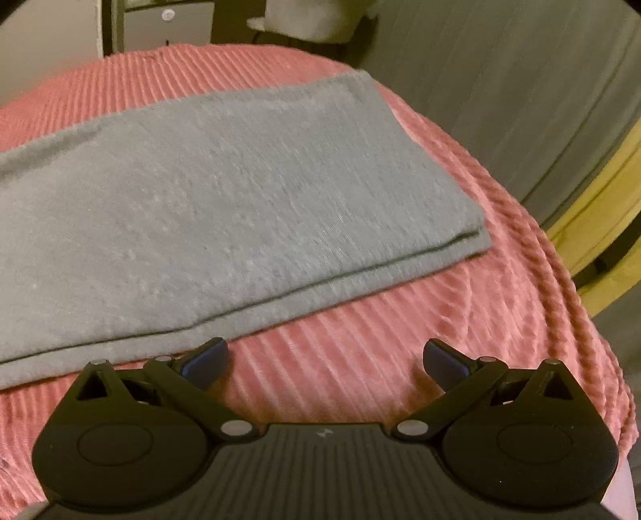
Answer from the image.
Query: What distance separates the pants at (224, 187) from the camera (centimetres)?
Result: Roughly 19.9 cm.
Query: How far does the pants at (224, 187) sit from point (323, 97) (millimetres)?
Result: Roughly 190 mm.
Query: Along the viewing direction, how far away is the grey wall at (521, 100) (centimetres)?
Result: Roughly 67.5 cm.
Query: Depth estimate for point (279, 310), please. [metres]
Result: Roughly 0.160 m.
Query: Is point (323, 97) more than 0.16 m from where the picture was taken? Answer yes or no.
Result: Yes.
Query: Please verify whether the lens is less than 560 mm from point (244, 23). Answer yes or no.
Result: No.
